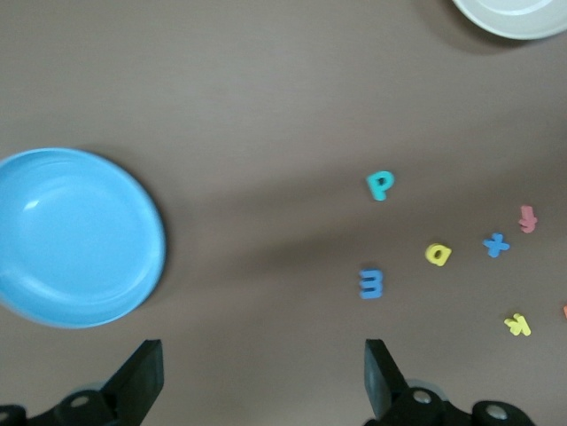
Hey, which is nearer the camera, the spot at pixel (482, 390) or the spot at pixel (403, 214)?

The spot at pixel (403, 214)

